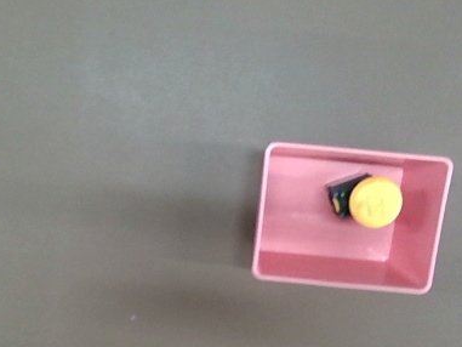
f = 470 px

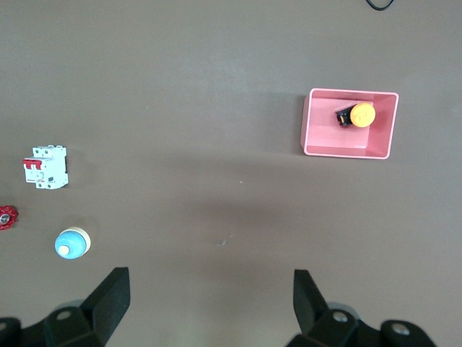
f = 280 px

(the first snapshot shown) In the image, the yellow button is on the right.
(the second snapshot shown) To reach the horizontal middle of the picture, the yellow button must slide left.
